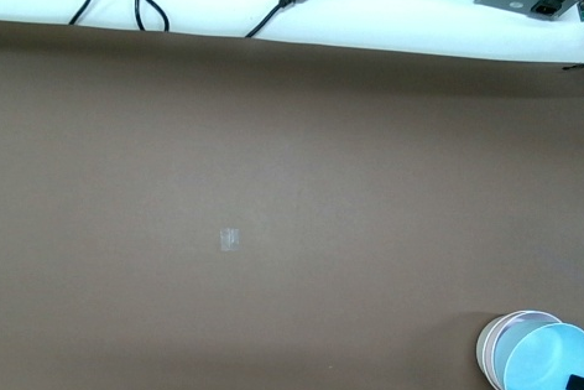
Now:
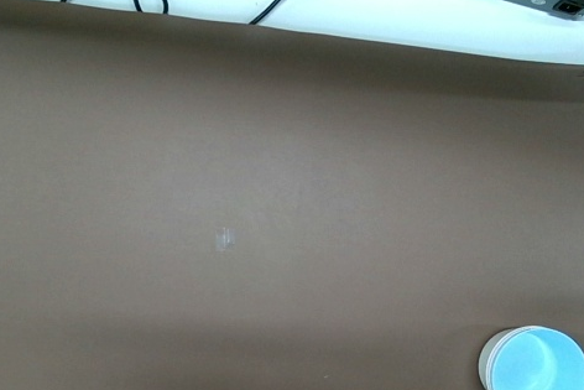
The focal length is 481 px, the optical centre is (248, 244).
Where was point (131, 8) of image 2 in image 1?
[134, 27]
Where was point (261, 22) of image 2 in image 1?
[257, 35]
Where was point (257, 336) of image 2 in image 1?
[264, 330]
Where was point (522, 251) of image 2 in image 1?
[513, 241]
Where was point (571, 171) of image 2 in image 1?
[556, 163]
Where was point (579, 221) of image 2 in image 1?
[567, 209]
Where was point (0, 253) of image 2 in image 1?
[18, 260]
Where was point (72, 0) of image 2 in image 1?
[79, 22]
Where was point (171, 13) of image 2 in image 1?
[172, 30]
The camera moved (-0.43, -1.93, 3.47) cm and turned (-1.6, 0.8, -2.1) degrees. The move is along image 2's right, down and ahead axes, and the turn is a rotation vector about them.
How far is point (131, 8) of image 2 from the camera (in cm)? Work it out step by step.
Match in image 1: (134, 27)
Lens distortion: small
Without the rotation = (134, 27) rotated by (1.6, -0.8, 2.1) degrees = (134, 6)
Parallax in x = 134 - 131 = 3 px, too small to triangulate
Depth by eye ≈ 63.0 cm
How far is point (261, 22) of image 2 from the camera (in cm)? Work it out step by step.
Match in image 1: (257, 35)
Lens distortion: small
Without the rotation = (257, 35) rotated by (1.6, -0.8, 2.1) degrees = (258, 19)
Parallax in x = 258 - 261 = -3 px, too small to triangulate
Depth by eye ≈ 63.4 cm
